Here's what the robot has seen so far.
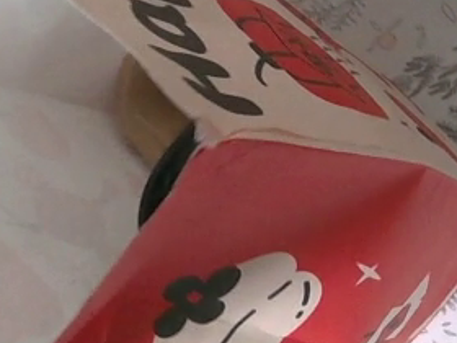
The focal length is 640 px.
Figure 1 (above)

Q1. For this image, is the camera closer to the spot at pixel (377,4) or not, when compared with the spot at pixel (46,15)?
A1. No.

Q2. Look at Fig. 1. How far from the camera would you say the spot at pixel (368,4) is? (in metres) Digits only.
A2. 0.348

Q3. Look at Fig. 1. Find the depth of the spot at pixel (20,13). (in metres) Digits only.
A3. 0.281

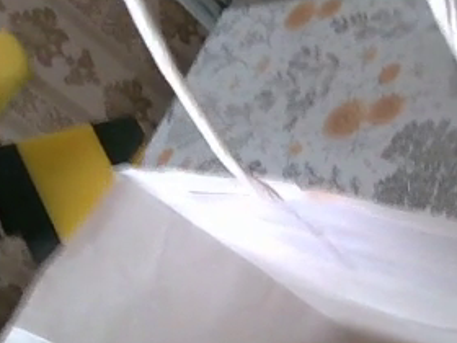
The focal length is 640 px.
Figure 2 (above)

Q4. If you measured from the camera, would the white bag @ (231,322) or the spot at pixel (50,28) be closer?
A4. white bag @ (231,322)

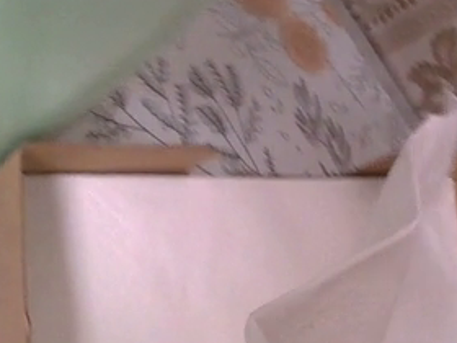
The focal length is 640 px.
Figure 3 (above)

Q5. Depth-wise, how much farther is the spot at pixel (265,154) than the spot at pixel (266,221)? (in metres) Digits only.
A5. 0.062

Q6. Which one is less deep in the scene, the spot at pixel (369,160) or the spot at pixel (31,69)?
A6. spot at pixel (31,69)

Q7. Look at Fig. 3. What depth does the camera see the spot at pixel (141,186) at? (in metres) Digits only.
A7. 0.197

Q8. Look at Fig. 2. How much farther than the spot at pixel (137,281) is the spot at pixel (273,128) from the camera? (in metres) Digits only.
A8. 0.398

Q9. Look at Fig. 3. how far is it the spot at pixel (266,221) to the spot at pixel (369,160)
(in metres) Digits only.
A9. 0.118

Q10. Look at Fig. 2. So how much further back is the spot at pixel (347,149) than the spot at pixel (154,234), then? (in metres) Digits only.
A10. 0.318

